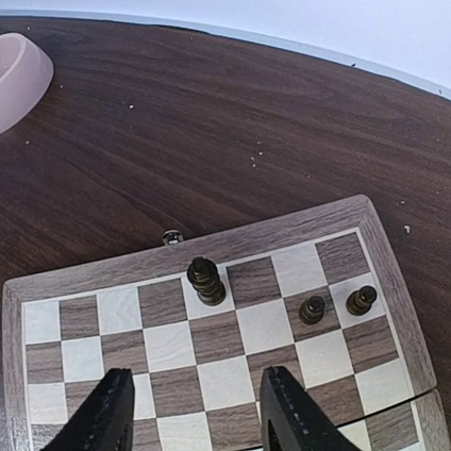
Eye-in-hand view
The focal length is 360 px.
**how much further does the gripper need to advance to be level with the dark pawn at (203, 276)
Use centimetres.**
approximately 8.6 centimetres

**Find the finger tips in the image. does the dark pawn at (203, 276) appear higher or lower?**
higher

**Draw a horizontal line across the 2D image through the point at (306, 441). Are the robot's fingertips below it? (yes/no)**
no

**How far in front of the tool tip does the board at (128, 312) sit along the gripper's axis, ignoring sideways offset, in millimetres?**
approximately 116 millimetres

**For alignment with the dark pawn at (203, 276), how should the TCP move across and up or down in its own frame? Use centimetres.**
0.4 centimetres right, 2.4 centimetres down

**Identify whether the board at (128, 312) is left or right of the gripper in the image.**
left

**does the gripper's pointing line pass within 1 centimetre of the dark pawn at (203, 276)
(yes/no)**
no

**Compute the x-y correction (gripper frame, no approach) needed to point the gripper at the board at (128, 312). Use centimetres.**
4.4 centimetres left, 7.8 centimetres down

